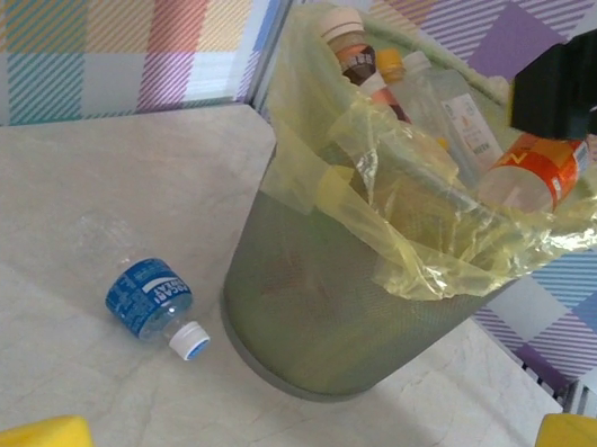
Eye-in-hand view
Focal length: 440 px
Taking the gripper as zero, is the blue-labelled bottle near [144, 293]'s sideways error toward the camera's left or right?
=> left
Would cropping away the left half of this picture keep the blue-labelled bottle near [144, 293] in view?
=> no
